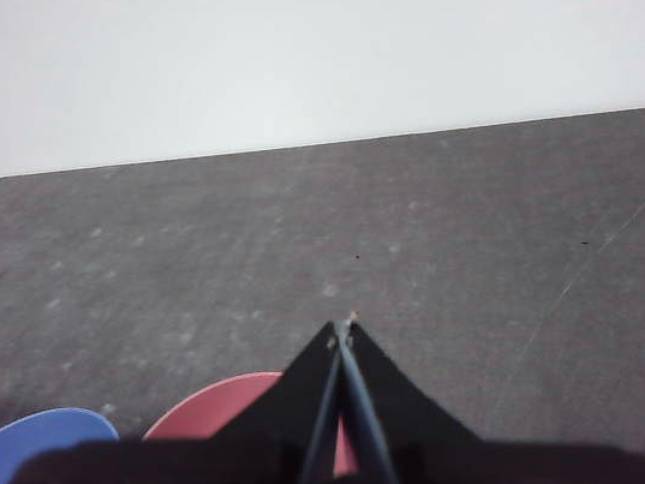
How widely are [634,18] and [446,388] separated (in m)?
0.536

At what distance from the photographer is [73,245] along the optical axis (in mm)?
698

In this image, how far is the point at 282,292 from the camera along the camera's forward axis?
1.797 ft

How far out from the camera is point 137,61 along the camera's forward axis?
0.774m

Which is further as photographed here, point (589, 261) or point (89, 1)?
point (89, 1)

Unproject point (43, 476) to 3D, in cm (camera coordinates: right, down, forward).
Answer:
(-2.7, 2.3, 5.4)

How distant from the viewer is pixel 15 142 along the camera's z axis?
0.880 metres

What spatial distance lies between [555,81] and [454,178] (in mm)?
208

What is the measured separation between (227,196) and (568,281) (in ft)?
1.442

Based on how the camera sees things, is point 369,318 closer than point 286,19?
Yes

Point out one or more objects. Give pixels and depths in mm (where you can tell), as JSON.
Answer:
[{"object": "red bowl", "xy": [219, 407], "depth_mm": 369}, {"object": "blue bowl", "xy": [19, 455]}]

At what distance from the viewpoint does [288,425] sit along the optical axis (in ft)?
0.271

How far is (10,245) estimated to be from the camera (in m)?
0.729

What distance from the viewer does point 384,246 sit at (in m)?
0.574

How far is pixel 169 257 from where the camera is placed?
2.089 ft

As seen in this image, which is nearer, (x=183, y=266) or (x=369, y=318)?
(x=369, y=318)

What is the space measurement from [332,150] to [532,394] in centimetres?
47.6

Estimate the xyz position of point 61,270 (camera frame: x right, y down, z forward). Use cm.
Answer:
(-30.8, 3.4, 65.6)
